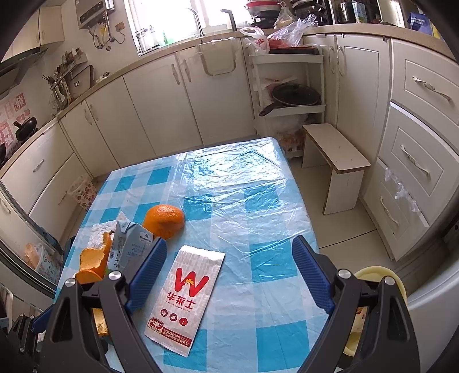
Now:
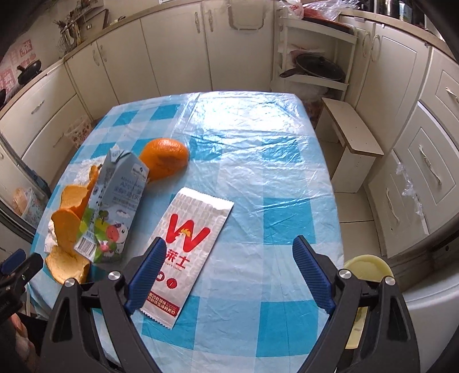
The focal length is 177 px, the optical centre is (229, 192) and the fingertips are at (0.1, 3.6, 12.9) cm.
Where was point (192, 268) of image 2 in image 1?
[198, 308]
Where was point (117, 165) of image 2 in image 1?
[126, 235]
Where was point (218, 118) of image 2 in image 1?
[205, 177]
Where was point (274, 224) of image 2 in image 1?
[260, 265]
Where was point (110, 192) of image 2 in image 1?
[124, 256]
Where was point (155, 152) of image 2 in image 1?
[155, 219]
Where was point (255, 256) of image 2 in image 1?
[247, 294]
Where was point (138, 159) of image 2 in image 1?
[142, 228]
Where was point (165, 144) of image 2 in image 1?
[163, 211]
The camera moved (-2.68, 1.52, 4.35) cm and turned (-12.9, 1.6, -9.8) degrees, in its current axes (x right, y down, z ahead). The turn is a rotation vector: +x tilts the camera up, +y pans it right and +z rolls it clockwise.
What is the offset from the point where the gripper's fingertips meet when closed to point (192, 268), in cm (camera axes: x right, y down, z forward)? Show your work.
Match in image 1: (198, 308)
Lens distortion: too large to triangulate
Estimated depth ≈ 15.7 cm
Right of the camera ≈ -3.6 cm
Down from the camera ≈ 7.4 cm
Offset = (right, down, depth) − fingertips = (-3.6, 7.4, 15.7) − (0.1, 3.6, 12.9) = (-3.7, 3.8, 2.8) cm
Between the fingers? no
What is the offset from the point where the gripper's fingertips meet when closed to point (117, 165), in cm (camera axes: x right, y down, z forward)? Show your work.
Match in image 1: (126, 235)
Lens distortion: too large to triangulate
Estimated depth ≈ 15.6 cm
Right of the camera ≈ -11.8 cm
Down from the camera ≈ -2.8 cm
Offset = (right, down, depth) − fingertips = (-11.8, -2.8, 15.6) − (0.1, 3.6, 12.9) = (-11.9, -6.4, 2.7) cm
Between the fingers? no
